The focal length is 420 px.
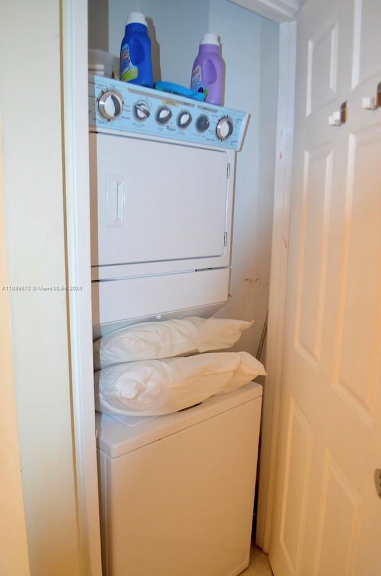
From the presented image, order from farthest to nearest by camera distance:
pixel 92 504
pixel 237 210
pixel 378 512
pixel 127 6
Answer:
pixel 237 210 → pixel 127 6 → pixel 92 504 → pixel 378 512

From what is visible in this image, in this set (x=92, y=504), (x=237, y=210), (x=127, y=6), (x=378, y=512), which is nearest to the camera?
(x=378, y=512)

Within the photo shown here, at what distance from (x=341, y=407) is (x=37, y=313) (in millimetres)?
814

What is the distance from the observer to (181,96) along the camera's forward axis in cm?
133

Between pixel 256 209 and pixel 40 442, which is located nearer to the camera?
pixel 40 442

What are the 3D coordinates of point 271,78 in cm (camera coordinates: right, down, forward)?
(33, -85, 172)

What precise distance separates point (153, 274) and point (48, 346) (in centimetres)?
48

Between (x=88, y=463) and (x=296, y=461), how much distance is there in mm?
741

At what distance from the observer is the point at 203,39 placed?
1.50 m

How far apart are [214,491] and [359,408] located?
71cm

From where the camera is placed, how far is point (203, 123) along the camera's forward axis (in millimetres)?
1406

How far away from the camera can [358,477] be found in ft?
3.36

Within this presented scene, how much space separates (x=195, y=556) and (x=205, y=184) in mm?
1314

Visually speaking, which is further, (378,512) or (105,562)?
(105,562)

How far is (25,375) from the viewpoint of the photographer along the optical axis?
3.18ft

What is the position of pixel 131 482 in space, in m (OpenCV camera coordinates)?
(-0.17, 0.57, 1.23)

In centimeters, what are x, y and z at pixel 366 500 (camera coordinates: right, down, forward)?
(41, 50, 99)

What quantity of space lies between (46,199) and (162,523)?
105 cm

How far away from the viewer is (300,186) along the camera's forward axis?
1425 mm

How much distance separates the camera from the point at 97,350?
134cm

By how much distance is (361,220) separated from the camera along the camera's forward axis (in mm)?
1037

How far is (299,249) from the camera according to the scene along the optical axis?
143cm

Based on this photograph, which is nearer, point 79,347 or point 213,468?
point 79,347
